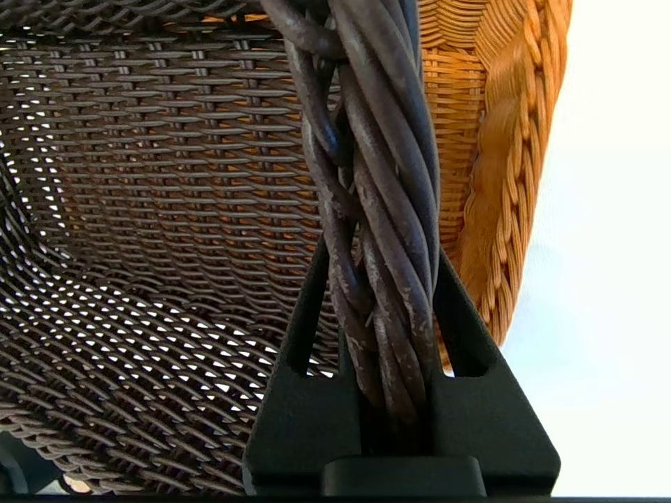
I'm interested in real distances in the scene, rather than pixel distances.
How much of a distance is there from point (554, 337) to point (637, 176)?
0.12 meters

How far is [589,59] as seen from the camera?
0.889ft

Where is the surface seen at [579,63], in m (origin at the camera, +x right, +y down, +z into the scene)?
(0.148, -0.114, 0.273)

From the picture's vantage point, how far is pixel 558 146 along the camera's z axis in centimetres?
28.8

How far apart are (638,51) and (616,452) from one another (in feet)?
0.85

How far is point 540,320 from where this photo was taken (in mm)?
315

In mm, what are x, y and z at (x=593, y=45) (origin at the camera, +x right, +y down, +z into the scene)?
(153, -122, 268)

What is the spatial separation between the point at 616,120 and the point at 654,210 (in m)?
0.06

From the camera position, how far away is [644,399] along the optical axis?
0.30m

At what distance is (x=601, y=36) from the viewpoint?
10.48 inches

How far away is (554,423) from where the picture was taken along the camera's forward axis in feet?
1.07

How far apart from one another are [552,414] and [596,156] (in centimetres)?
18.2

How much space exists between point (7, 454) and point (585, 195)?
609 millimetres

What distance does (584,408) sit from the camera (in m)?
0.31

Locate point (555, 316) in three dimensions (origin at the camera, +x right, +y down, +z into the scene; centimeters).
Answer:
(15.1, 4.4, 31.0)

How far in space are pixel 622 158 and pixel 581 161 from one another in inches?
0.87

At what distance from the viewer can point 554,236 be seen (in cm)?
30.0

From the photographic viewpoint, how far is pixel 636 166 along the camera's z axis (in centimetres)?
27.2
